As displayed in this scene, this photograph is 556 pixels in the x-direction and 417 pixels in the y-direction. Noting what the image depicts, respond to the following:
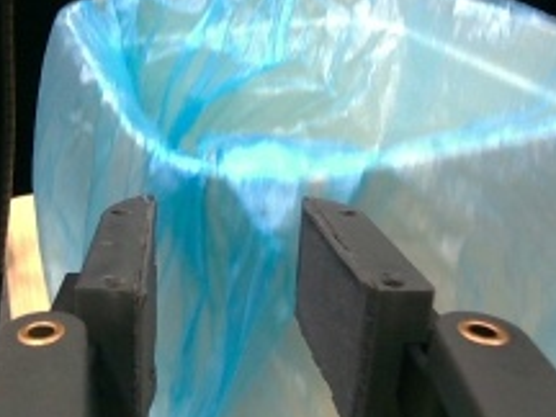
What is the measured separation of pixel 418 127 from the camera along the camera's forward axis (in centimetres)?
27.6

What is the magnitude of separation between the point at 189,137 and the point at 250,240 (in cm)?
16.6

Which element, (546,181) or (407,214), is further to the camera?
(546,181)

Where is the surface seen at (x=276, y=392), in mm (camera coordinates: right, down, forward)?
(-1, 45, 138)

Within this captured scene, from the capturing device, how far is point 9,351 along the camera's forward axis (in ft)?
0.198

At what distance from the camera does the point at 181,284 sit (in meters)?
0.128

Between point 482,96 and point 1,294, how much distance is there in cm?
43.7

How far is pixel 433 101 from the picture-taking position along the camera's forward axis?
27.0 centimetres

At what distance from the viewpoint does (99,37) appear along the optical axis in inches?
8.54

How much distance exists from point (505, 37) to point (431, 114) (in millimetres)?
46

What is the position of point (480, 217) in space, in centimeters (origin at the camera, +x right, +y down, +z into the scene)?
(4.6, 0.2, 14.1)

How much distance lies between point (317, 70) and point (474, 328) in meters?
0.220

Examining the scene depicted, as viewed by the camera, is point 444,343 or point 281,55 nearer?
point 444,343

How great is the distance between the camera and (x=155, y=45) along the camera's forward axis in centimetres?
25.0

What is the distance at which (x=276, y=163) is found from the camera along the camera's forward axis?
4.49 inches

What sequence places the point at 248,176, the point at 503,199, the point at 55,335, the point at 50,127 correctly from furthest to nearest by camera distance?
the point at 50,127, the point at 503,199, the point at 248,176, the point at 55,335

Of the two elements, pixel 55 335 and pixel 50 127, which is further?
pixel 50 127

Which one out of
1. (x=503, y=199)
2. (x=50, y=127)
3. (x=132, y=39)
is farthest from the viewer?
(x=132, y=39)

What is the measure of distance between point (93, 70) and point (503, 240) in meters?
0.120

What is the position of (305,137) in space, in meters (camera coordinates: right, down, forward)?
(0.012, -0.035, 0.281)

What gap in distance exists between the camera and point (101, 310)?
6.9 cm

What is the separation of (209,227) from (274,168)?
0.073 ft

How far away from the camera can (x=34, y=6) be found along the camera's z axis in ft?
3.578
